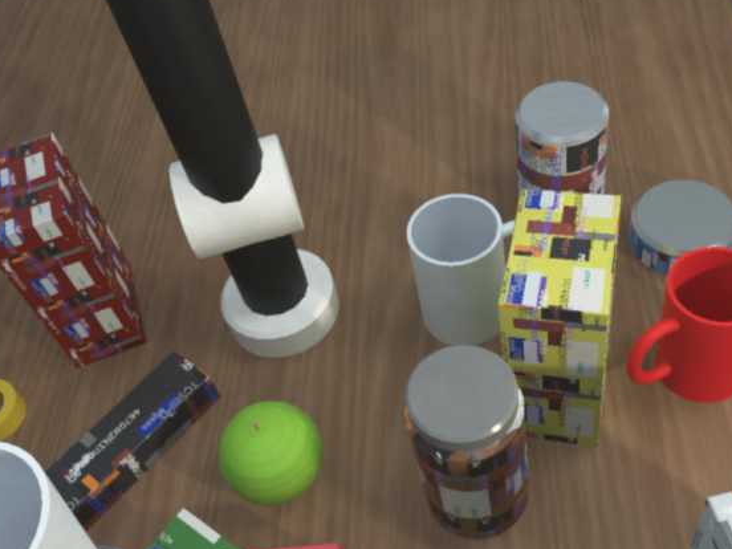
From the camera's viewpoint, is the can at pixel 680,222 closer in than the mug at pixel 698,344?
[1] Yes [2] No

2

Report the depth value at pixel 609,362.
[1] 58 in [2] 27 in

2

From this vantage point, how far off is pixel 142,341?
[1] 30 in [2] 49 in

1

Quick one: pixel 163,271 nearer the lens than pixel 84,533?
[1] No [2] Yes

1

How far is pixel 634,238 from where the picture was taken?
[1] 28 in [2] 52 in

1

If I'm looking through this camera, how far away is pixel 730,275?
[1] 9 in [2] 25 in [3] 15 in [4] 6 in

2

